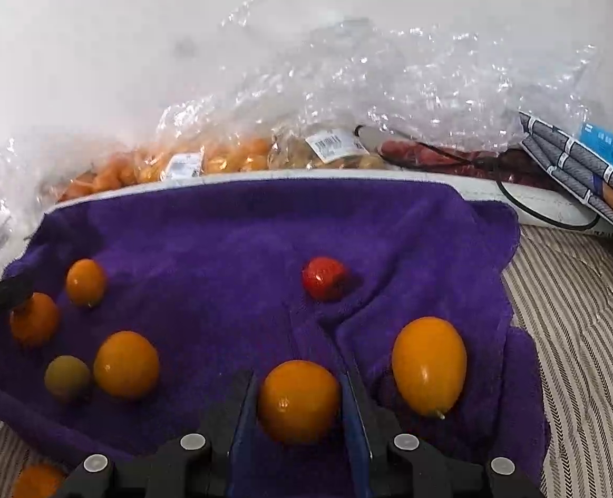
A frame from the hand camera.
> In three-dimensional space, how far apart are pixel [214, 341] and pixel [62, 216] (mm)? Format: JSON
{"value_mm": 207}
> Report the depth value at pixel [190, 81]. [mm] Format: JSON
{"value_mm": 356}
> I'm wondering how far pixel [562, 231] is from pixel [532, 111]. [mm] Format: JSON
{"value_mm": 159}
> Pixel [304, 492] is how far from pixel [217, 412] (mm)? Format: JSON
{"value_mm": 49}
